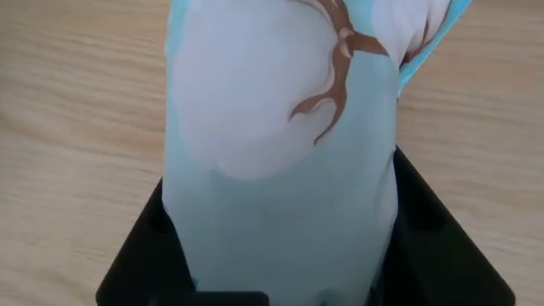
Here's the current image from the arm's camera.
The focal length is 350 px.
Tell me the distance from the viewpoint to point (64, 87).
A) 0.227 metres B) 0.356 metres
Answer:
A) 0.227 metres
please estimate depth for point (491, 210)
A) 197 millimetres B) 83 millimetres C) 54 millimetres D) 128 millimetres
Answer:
A) 197 millimetres
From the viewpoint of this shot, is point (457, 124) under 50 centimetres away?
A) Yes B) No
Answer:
A) Yes
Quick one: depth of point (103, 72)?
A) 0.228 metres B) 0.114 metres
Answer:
A) 0.228 metres
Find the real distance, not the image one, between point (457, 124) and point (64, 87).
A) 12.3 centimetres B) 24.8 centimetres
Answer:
B) 24.8 centimetres
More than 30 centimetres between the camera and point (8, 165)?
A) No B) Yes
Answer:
A) No
